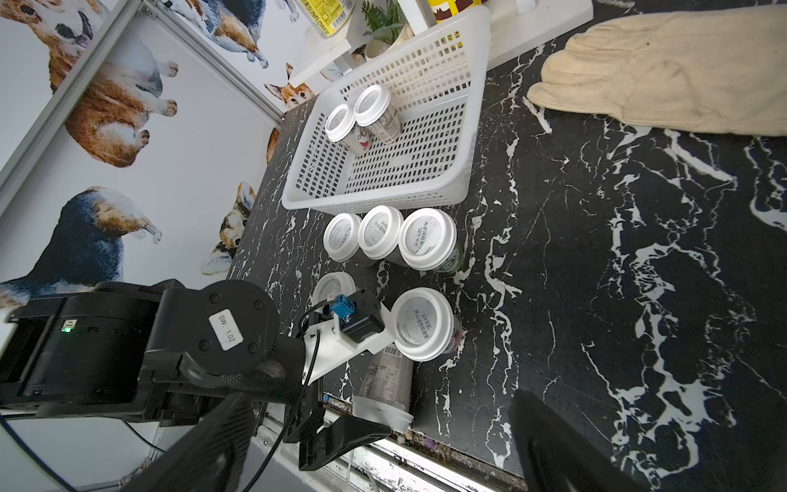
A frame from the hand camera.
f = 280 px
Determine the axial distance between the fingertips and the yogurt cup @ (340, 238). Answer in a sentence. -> The forward offset of the yogurt cup @ (340, 238) from the gripper's fingertips along the gripper's pointing direction is 32.1 centimetres.
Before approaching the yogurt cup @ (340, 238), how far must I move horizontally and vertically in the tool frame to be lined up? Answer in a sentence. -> The sideways and vertical offset from the gripper's axis to the yogurt cup @ (340, 238) is 6.6 centimetres to the left and 8.7 centimetres down.
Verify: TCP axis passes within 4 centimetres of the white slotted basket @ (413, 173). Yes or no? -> no
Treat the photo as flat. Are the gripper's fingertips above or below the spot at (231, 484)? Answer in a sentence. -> The gripper's fingertips appear above the spot at (231, 484) in the photo.
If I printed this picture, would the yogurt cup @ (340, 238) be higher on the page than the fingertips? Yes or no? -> Yes.
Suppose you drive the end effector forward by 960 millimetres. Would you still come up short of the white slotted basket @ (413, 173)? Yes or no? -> no
